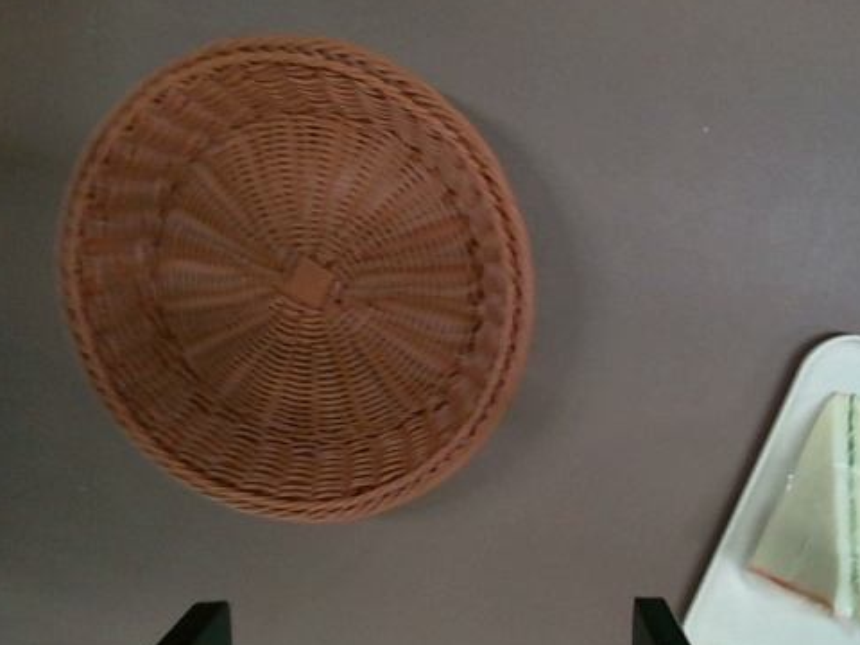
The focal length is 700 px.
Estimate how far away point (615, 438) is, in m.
0.482
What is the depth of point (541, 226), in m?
0.458
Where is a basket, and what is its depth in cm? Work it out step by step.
Position in the image: (298, 280)
Edge pixels: (297, 38), (297, 520)
Size in the image = 520 - 38 = 482 px
Real size ~ 29.2 cm
Depth = focal length * real size / size in the image = 700 * 29.2 / 482 = 42.4 cm
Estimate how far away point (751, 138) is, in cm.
44.4
